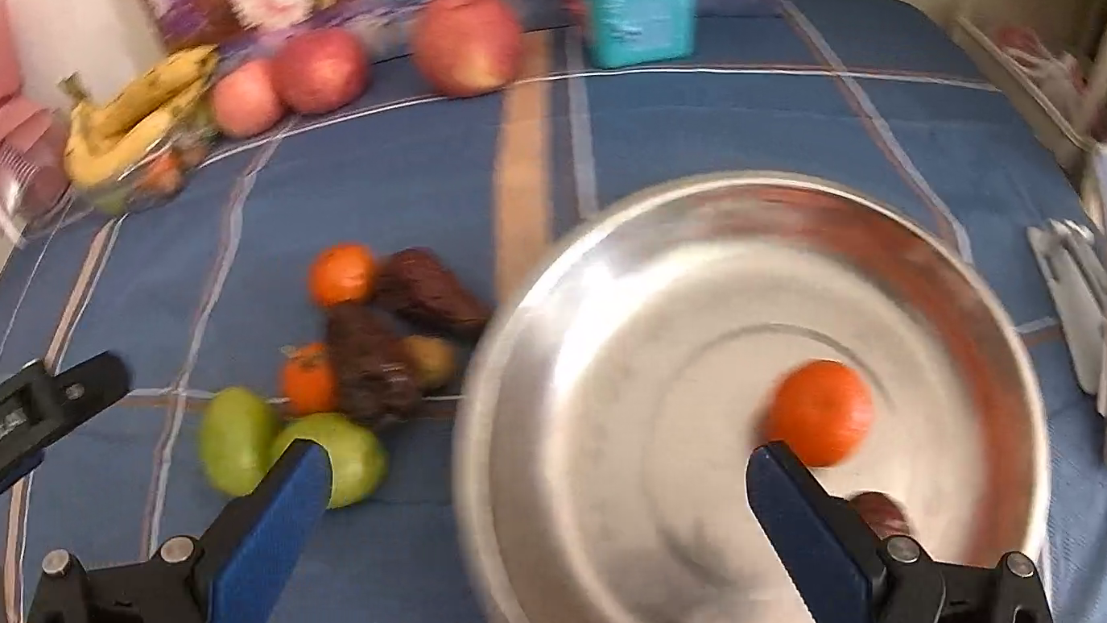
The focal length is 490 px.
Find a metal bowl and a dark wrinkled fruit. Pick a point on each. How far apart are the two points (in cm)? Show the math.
Metal bowl: at (620, 387), depth ≈ 19.4 cm
Dark wrinkled fruit: at (419, 288), depth ≈ 20.6 cm
Offset across the image ≈ 9.3 cm
Depth offset = 20.6 − 19.4 = 1.2 cm
Distance = √(offset across the image² + depth offset²) = √(9.3² + 1.2²) = 9.4 cm
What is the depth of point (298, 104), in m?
0.337
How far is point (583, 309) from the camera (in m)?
0.201
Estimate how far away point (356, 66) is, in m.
0.332
